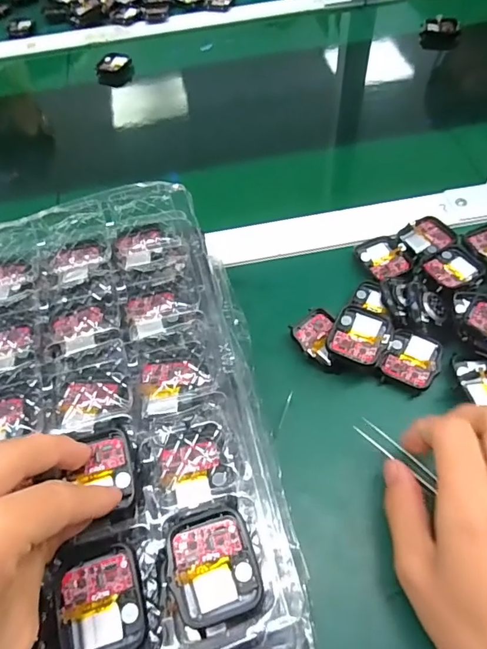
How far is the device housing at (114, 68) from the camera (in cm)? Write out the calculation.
Edge pixels: (95, 70), (134, 70)
Actual span ≈ 5.0 cm
Apparent span = 134 - 95 = 39 px
Focal length ≈ 470 px
Depth = focal length * actual span / apparent span = 470 * 5.0 / 39 = 60.3 cm
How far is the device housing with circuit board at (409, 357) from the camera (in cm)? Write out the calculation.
Edge pixels: (384, 351), (438, 372)
Actual span ≈ 4.1 cm
Apparent span = sqrt((438 - 384)^2 + (372 - 351)^2) = 58 px
Depth = focal length * actual span / apparent span = 470 * 4.1 / 58 = 33.2 cm
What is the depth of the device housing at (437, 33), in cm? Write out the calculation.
Edge pixels: (419, 33), (460, 33)
Actual span ≈ 5.4 cm
Apparent span = 460 - 419 = 41 px
Depth = focal length * actual span / apparent span = 470 * 5.4 / 41 = 61.9 cm
